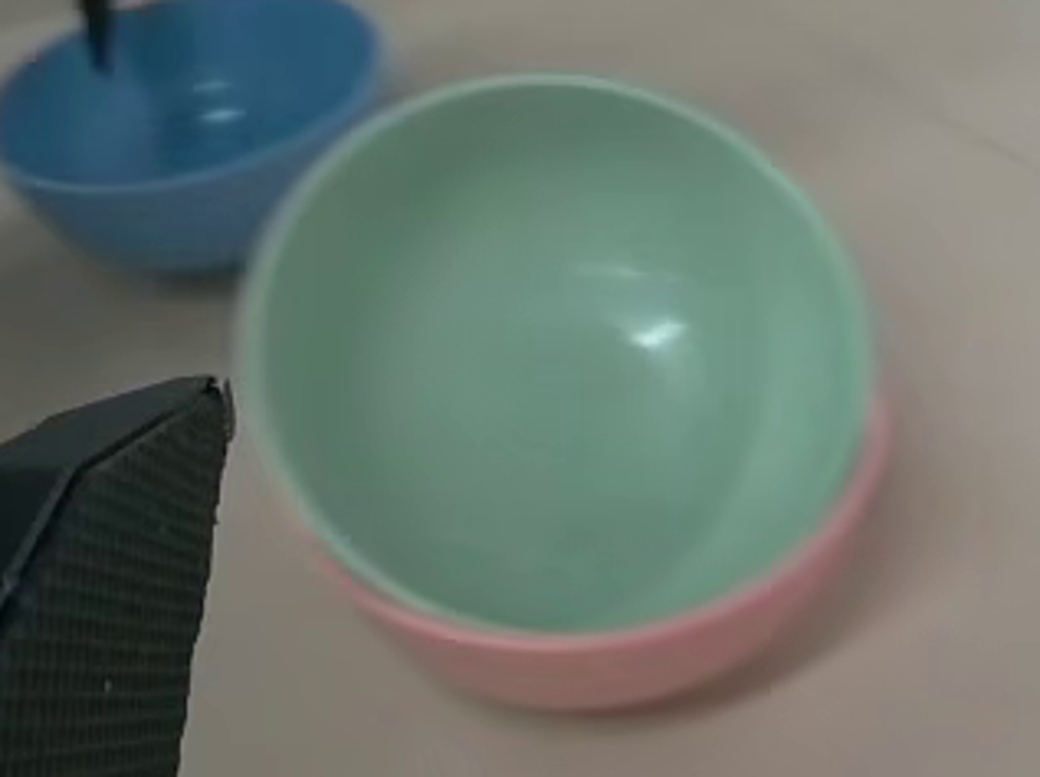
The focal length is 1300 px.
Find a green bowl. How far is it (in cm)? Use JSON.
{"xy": [556, 355], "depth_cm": 32.1}
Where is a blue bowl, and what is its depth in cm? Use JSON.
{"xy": [191, 99], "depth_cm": 46.3}
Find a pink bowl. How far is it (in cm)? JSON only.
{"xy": [651, 663], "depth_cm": 23.5}
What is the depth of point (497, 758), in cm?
28.1
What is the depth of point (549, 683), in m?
0.240
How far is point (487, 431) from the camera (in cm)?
31.4
